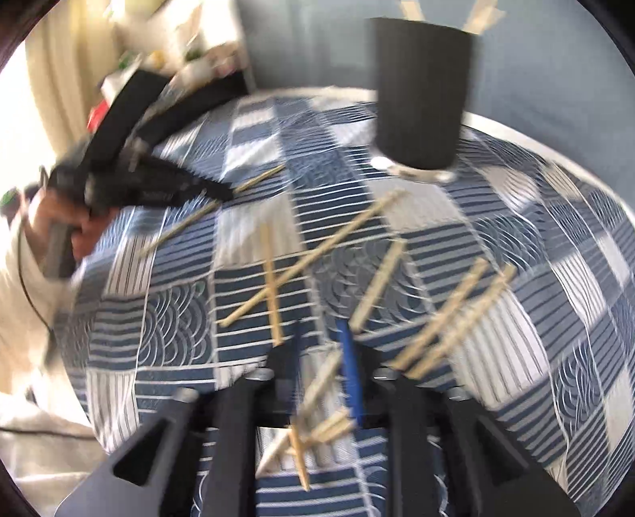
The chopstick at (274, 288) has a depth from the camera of 0.18 metres.
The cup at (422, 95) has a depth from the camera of 0.17 metres.
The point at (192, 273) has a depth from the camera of 0.19 metres.
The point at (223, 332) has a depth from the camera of 0.16 metres.
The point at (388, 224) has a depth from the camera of 0.20 metres.
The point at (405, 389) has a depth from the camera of 0.07 metres.
